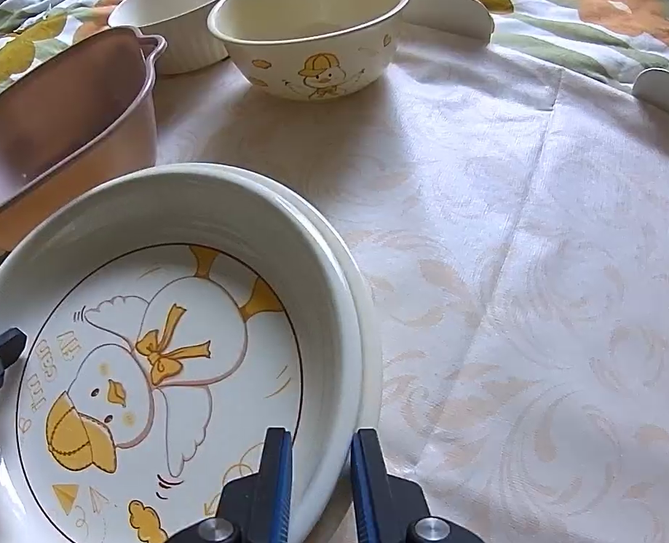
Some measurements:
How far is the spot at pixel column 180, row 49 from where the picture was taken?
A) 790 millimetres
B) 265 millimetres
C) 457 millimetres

B)

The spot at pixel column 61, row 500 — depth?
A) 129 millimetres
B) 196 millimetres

A)

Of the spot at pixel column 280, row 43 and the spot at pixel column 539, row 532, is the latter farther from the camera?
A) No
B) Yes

A)

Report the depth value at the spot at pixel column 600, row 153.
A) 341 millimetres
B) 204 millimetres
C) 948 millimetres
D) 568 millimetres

B)

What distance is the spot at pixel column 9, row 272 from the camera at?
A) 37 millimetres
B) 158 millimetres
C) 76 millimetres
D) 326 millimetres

B)

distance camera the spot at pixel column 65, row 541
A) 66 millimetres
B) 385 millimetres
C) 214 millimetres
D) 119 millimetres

D)

